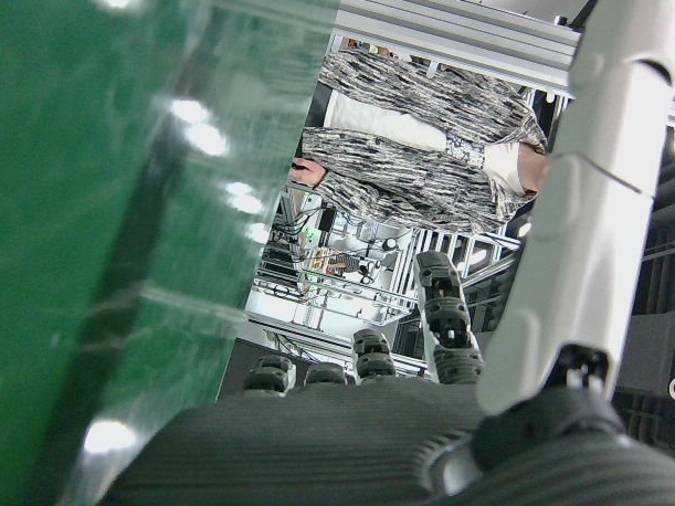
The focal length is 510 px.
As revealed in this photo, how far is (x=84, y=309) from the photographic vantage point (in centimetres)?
7.3

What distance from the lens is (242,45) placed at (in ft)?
0.374

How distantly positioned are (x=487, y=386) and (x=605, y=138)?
0.038 metres

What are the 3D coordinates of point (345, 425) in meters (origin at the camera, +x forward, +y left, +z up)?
(0.082, -0.001, -0.028)

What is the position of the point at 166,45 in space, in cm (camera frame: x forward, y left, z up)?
(7.4, 2.5, 3.0)

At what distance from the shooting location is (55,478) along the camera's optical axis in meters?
0.080

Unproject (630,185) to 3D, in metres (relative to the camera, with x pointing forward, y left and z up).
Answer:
(0.068, -0.039, 0.009)

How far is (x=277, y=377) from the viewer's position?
0.607ft

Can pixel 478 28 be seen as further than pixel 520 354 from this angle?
Yes

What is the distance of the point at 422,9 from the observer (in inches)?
20.74

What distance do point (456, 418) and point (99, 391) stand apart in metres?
0.060

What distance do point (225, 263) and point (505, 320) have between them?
0.423 feet

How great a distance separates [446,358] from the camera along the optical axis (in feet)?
0.586

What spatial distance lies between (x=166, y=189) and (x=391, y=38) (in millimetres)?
497

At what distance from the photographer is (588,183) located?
0.068 m

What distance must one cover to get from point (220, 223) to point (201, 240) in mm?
19

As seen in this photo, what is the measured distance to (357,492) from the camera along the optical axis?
7.0 centimetres

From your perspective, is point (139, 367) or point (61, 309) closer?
point (61, 309)

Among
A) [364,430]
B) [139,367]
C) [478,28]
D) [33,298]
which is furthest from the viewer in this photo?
[478,28]

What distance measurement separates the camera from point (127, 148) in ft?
0.234

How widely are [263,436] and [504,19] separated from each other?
54.6 centimetres

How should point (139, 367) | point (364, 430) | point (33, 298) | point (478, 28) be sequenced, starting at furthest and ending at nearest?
point (478, 28) > point (139, 367) > point (364, 430) > point (33, 298)

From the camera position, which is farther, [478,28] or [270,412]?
[478,28]
